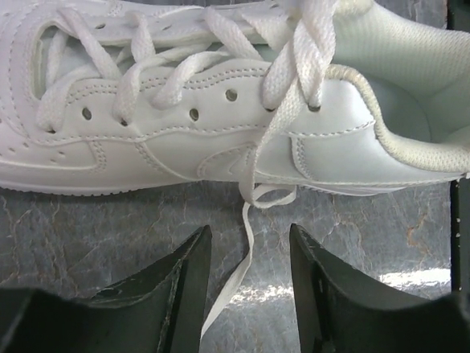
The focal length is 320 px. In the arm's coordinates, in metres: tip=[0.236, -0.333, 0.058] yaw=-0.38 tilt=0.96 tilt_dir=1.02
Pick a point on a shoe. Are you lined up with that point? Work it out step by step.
Shoe: pixel (119, 96)
Where the gripper would land, going straight down: (233, 229)
Error right in the image: about -0.053 m
Error up in the image: about 0.048 m
Image right, in the arm's axes = (cos(yaw), sin(yaw)) = (cos(-0.38), sin(-0.38)) = (0.929, -0.371)
Image up, in the arm's axes = (-sin(yaw), cos(yaw)) = (0.371, 0.929)
Move = error right * image right + error up * image up = -0.053 * (0.929, -0.371) + 0.048 * (0.371, 0.929) = (-0.031, 0.064) m
New position = tip + move = (0.236, -0.333) + (-0.031, 0.064) = (0.205, -0.269) m
Length of the move = sqrt((-0.031)^2 + 0.064^2) = 0.071 m
Lined up (within 0.02 m)? 0.071 >= 0.02, so no
